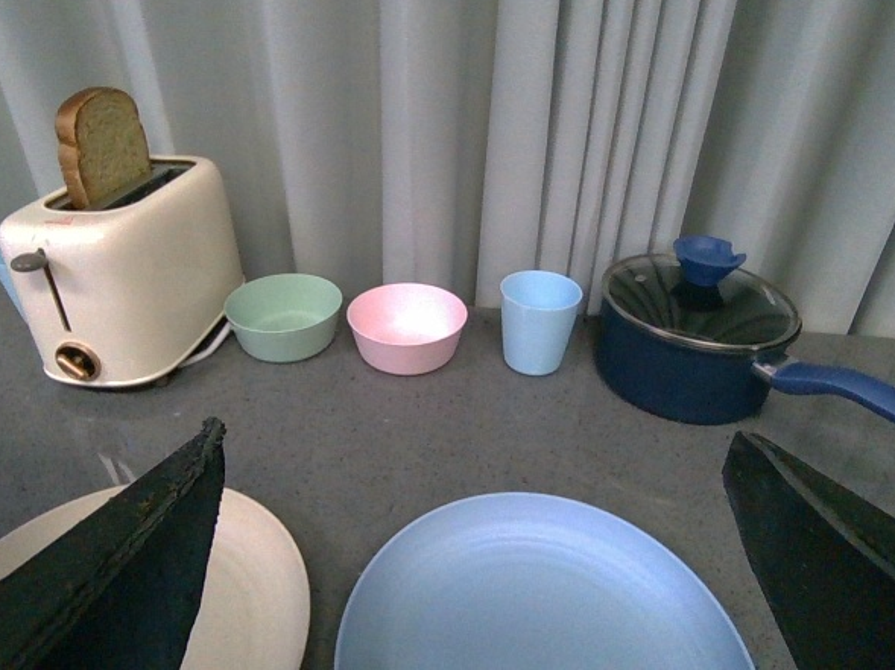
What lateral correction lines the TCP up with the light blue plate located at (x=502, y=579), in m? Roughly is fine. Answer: 0.04 meters to the right.
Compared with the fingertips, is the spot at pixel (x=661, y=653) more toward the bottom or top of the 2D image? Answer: The spot at pixel (x=661, y=653) is nearer the bottom of the 2D image than the fingertips.
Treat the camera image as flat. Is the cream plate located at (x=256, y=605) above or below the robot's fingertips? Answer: In the camera image, the cream plate located at (x=256, y=605) is below the robot's fingertips.
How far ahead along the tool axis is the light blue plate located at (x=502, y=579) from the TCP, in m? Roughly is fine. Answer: 0.17 meters more.
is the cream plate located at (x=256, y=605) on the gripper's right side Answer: no
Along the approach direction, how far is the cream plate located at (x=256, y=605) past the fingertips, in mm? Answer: 147 millimeters.
